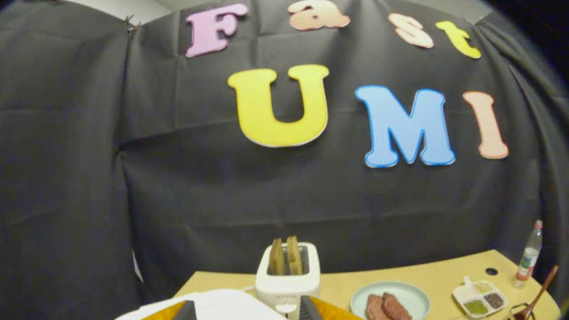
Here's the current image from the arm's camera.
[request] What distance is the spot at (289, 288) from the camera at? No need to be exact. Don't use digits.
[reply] Thirty-eight centimetres
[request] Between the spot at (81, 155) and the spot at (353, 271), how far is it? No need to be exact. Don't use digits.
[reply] One hundred thirteen centimetres
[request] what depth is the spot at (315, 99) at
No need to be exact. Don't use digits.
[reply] Seventy-four centimetres
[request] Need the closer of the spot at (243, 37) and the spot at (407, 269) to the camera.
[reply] The spot at (407, 269)
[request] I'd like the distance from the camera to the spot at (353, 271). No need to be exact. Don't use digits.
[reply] Sixty-nine centimetres
